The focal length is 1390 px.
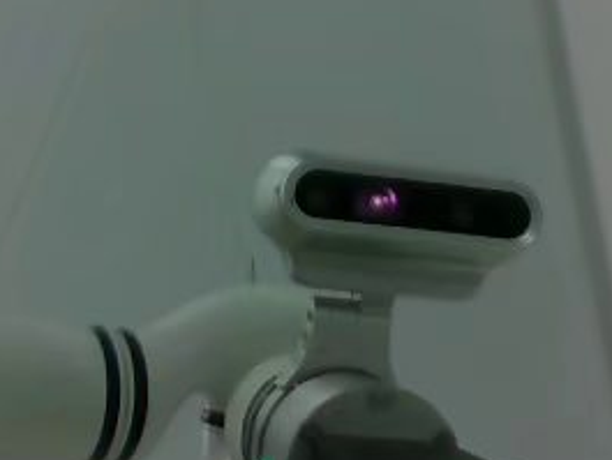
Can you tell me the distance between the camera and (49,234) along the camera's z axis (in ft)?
5.098

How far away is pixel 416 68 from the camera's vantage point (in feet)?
5.148

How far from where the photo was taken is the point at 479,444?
1.547 meters

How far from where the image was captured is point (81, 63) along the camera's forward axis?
156.5cm

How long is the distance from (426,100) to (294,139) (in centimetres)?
15.4

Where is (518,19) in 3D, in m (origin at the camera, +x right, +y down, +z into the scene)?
(0.237, -0.235, 1.573)

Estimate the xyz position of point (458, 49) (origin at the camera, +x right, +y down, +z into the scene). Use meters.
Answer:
(0.170, -0.202, 1.570)

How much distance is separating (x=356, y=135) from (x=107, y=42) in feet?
0.982

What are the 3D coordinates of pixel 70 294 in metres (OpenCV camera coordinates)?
(-0.263, 0.072, 1.551)

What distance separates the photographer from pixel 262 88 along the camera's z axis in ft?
5.140

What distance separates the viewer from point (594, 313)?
1.552 meters

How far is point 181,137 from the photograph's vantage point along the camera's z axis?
1.562 metres

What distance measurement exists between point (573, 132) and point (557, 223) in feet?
0.331

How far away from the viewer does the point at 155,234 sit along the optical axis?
155.6 cm

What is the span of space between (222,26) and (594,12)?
410 mm

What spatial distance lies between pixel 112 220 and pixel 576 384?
54.5cm

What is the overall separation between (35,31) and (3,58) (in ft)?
0.157

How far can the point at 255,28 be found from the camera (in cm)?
157.1
